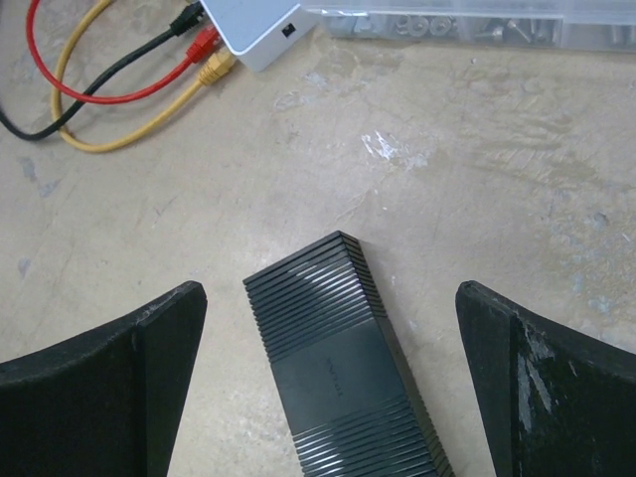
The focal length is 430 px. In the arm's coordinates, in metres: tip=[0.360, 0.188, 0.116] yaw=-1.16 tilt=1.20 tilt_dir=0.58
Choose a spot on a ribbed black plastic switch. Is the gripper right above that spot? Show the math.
Ribbed black plastic switch: pixel (360, 424)
Where the gripper would land: (388, 344)
Offset right in the image ≈ -0.017 m
Offset up in the image ≈ -0.036 m
Image right, in the arm's axes = (cos(yaw), sin(yaw)) = (cos(-1.16), sin(-1.16)) = (0.399, -0.917)
Image up, in the arm's axes = (-sin(yaw), cos(yaw)) = (0.917, 0.399)
Move = offset right × image right + offset up × image up = -0.017 × (0.399, -0.917) + (-0.036) × (0.917, 0.399) = (-0.040, 0.001) m
Target = tip + move = (0.360, 0.188) + (-0.040, 0.001) = (0.320, 0.189) m
Distance to move = √((-0.040)² + 0.001²) = 0.040 m
Lined up (within 0.02 m)? 0.040 ≥ 0.02, so no
